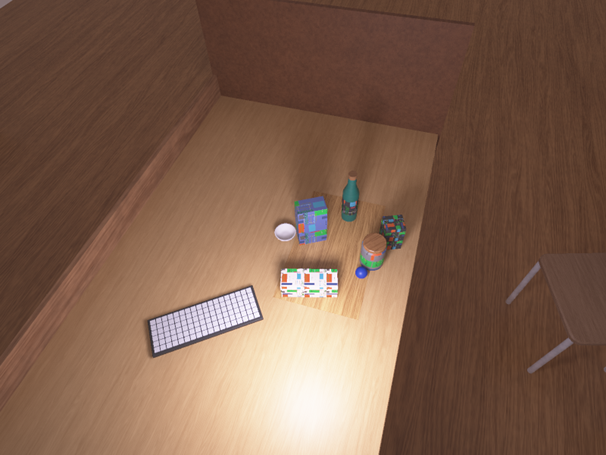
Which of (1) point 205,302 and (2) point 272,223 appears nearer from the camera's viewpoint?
(1) point 205,302

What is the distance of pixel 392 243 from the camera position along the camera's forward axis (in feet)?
4.750

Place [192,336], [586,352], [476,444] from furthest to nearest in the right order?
[586,352]
[476,444]
[192,336]

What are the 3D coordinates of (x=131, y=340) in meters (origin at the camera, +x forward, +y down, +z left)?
(1.310, 0.360, 0.549)

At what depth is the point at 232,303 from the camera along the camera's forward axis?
136.0 centimetres

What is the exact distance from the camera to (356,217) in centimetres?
157.1

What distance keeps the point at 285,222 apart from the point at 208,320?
1.534 ft

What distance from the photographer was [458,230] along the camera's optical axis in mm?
2597

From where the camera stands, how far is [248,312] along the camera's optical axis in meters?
1.335

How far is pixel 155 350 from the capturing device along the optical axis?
1270mm

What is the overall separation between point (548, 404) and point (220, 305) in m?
1.694

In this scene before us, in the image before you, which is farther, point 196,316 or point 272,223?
point 272,223

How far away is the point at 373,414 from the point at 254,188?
952 mm

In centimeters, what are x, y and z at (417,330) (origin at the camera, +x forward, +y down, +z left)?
(221.6, 55.6, -62.1)

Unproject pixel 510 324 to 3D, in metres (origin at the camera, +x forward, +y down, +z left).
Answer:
(2.220, 0.524, -1.124)

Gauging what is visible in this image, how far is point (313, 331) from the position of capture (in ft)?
4.292

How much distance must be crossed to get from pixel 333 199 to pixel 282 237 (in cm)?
27.0

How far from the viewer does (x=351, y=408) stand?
117.0cm

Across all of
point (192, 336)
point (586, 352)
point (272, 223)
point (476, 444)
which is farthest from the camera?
point (586, 352)

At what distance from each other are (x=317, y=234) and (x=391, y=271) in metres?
0.289

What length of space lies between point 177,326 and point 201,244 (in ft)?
1.078

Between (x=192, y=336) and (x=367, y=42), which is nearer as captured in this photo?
(x=192, y=336)

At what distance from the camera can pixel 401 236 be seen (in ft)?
4.652
